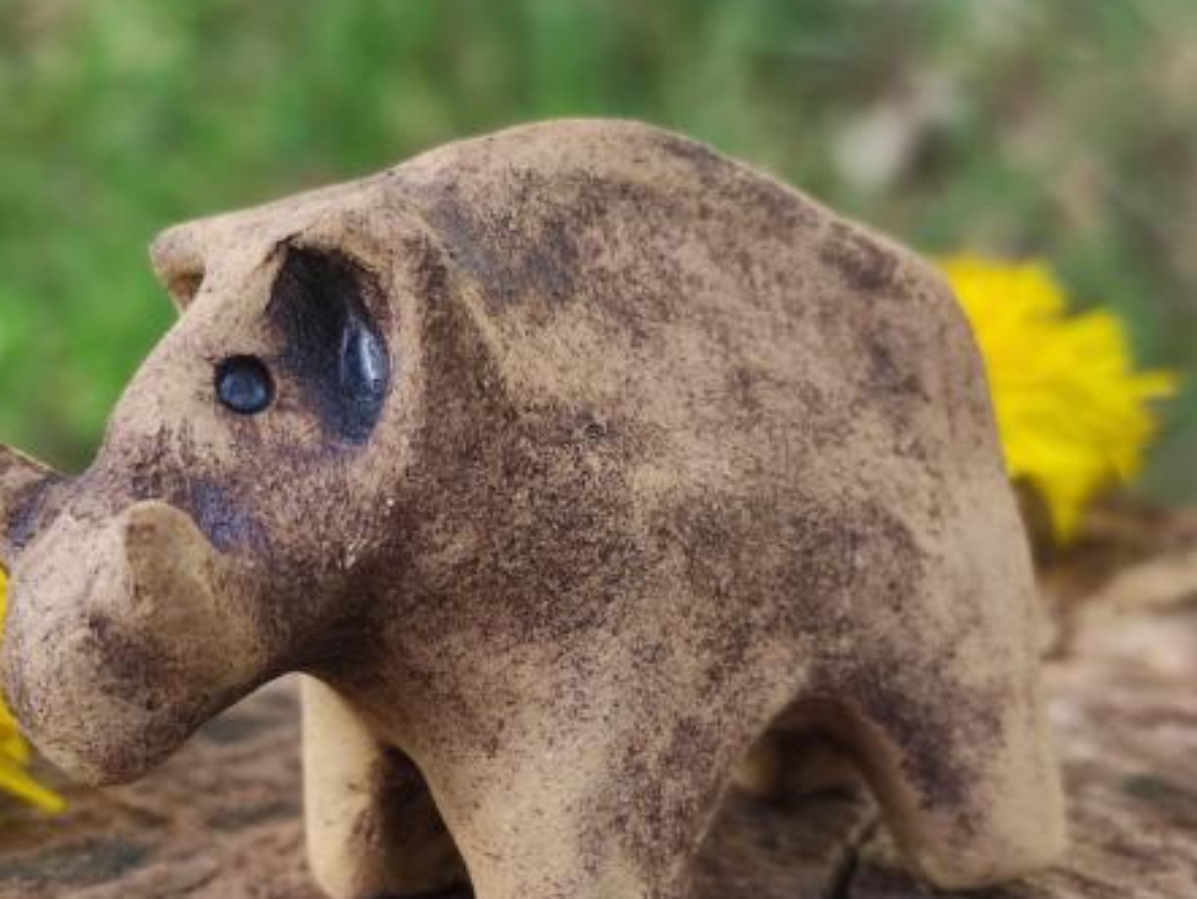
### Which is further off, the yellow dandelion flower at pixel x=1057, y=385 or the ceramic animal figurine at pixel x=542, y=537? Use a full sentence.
As for the yellow dandelion flower at pixel x=1057, y=385 and the ceramic animal figurine at pixel x=542, y=537, the farther away is the yellow dandelion flower.

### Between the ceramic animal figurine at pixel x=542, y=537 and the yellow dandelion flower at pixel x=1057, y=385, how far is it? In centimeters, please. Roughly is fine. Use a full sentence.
Measured in 3D, the distance from the yellow dandelion flower at pixel x=1057, y=385 to the ceramic animal figurine at pixel x=542, y=537 is 12 cm.

